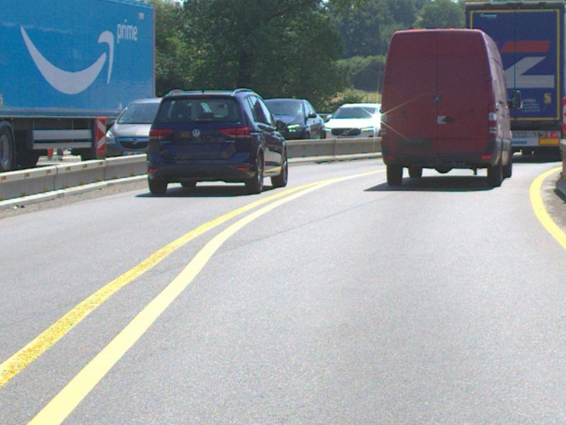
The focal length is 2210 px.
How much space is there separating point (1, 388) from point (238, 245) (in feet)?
36.3

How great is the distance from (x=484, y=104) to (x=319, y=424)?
992 inches

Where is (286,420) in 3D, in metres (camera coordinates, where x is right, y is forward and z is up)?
(0.02, 11.13, -1.03)

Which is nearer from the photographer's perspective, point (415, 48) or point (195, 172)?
point (195, 172)

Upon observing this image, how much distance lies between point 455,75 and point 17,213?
9736 millimetres

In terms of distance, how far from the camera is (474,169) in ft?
118

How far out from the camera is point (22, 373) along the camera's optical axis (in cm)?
1274

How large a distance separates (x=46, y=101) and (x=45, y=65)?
0.74m

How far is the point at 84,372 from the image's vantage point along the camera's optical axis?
12950 millimetres

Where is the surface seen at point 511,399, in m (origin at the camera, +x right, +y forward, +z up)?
(1.25, 12.09, -1.01)

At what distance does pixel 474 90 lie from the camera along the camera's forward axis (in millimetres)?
35937

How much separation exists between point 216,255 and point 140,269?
1.73 meters

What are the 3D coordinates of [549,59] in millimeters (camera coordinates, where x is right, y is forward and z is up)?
(6850, 56642, 3901)

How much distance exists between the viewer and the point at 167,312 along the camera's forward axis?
646 inches

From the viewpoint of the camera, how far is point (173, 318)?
1592 centimetres

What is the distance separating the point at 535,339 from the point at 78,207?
17.0 m

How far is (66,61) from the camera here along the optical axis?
4755 cm

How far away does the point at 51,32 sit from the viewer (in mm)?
46547

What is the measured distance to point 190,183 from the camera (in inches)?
1347
